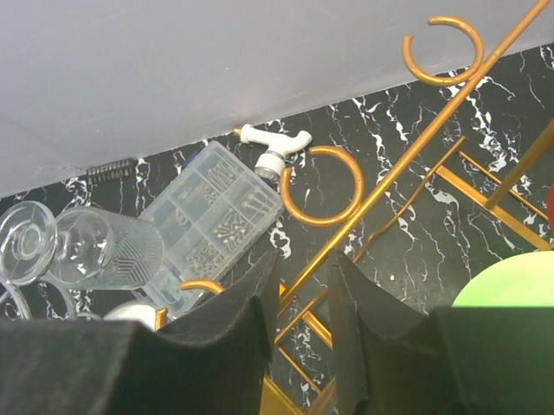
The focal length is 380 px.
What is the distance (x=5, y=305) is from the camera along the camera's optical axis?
574 millimetres

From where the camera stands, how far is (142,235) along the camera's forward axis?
0.344m

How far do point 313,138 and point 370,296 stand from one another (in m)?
0.453

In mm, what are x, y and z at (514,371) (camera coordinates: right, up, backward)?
(25, -17, -37)

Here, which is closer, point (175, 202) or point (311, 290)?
point (311, 290)

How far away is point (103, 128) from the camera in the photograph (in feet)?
1.666

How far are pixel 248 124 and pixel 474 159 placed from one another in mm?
312

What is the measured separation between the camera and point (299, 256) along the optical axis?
48.7cm

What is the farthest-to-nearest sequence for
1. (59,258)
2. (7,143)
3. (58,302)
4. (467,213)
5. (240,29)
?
(58,302) > (7,143) > (467,213) > (240,29) > (59,258)

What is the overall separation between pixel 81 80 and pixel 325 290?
36.3 cm

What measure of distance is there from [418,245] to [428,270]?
3.2cm

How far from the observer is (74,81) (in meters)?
0.427

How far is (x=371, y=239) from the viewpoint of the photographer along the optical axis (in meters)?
0.470

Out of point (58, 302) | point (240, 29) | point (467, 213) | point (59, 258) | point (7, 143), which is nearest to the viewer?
point (59, 258)

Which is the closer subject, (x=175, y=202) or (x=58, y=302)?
(x=175, y=202)

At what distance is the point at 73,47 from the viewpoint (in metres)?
0.385

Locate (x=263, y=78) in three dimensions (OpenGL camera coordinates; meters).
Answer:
(-0.016, 0.162, -0.475)

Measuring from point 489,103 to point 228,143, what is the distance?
14.42 inches

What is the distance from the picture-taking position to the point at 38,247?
27.1cm

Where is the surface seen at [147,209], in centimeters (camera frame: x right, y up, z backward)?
(-17.3, -0.3, -51.9)

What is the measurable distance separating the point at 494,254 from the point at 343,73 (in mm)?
299

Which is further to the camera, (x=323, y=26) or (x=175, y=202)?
(x=175, y=202)

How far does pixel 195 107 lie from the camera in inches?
19.79
